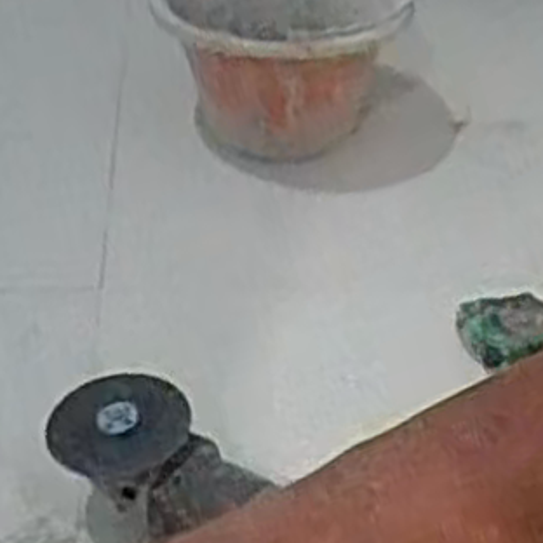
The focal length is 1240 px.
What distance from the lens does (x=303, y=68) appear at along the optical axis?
1.157 metres

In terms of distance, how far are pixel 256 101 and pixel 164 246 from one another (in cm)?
16.4

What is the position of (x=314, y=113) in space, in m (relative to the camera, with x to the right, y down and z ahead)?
(0.042, -0.154, 1.205)

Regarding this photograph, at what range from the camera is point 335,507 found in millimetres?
348

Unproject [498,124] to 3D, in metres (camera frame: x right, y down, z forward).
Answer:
(0.245, -0.159, 1.328)

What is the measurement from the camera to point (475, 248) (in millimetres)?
1318

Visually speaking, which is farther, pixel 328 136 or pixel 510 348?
pixel 328 136

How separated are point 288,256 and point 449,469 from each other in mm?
863

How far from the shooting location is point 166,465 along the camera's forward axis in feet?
2.867

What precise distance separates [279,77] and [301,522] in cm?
85.9

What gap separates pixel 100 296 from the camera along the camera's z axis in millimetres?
1133

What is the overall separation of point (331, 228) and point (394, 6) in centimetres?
22.9

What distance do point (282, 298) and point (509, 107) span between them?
13.41 inches

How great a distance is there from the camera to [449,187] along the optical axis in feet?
4.268

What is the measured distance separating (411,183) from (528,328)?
29.2cm

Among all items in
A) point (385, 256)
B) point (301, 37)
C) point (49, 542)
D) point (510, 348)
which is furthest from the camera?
point (385, 256)

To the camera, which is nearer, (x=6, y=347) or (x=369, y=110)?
(x=6, y=347)

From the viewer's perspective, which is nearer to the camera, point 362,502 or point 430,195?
point 362,502

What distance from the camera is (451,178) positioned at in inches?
51.14

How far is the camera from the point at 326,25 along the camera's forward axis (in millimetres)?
1201

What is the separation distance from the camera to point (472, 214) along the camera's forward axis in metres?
1.311

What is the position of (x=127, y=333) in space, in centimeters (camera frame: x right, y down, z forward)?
(-13.2, 5.7, 114.9)

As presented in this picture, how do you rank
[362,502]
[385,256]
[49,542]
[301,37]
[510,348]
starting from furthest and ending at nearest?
1. [385,256]
2. [301,37]
3. [510,348]
4. [49,542]
5. [362,502]
